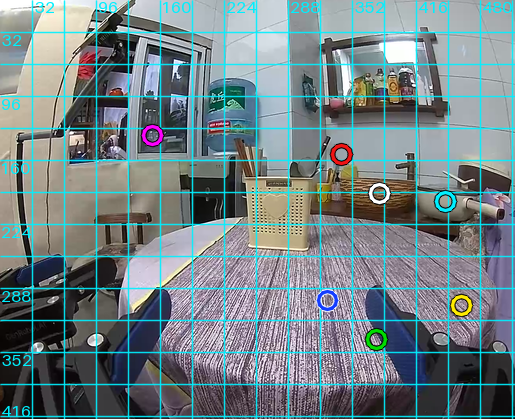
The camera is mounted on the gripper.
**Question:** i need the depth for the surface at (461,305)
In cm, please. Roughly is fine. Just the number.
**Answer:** 22

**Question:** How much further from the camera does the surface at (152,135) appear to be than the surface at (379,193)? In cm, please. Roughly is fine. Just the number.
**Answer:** 27

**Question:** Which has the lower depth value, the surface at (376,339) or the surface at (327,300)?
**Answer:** surface at (376,339)

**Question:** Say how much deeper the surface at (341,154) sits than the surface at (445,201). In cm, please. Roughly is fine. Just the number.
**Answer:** 70

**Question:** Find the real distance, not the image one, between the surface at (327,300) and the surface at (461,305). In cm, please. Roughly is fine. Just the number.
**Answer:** 20

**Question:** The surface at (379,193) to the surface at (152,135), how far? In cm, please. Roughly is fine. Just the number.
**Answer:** 113

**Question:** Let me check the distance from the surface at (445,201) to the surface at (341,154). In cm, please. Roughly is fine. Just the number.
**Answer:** 78

